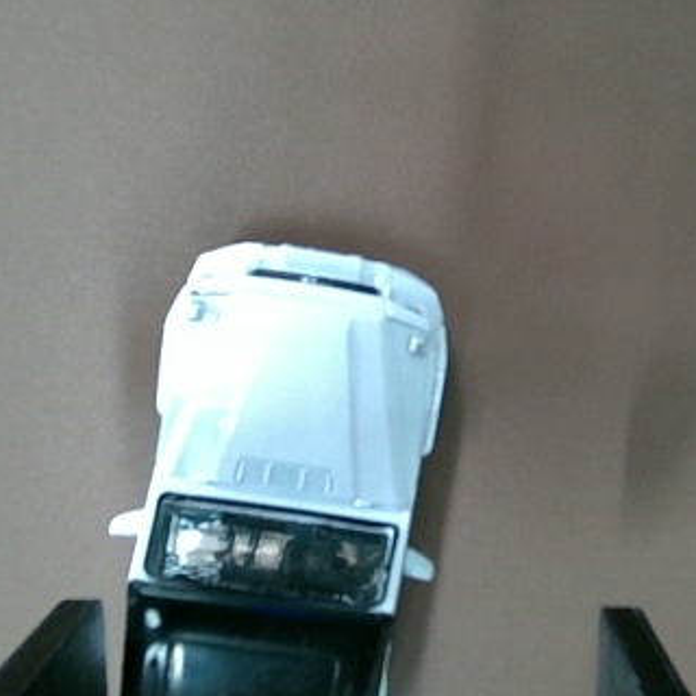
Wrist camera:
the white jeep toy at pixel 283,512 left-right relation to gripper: left
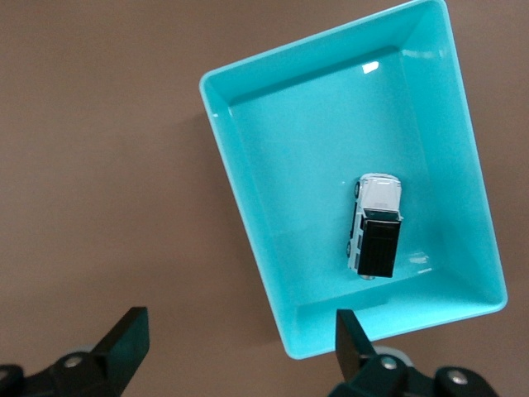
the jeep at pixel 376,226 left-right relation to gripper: right
